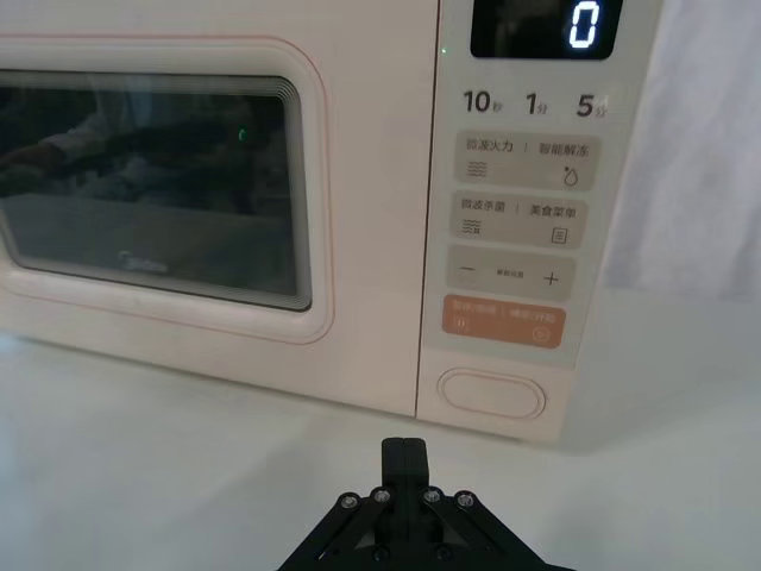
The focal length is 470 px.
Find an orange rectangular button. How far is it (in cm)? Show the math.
Position in the image: (504, 321)
Opposite edges: (443, 311), (563, 329)
Apparent span = √((563 - 443)² + (329 - 311)²) = 121 px
Actual span ≈ 5.9 cm
Depth = focal length · actual span / apparent span = 470 · 5.9 / 121 = 22.9 cm
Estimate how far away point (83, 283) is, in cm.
30.9
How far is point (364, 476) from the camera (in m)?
0.257
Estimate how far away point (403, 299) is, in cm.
24.4
